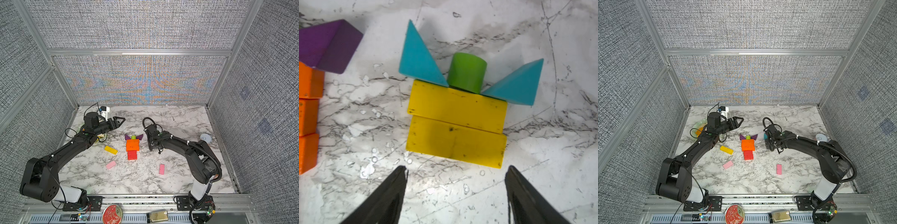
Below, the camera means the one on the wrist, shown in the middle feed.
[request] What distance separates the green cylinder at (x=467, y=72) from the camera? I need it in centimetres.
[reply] 12.8 centimetres
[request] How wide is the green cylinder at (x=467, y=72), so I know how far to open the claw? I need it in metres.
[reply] 0.034 metres
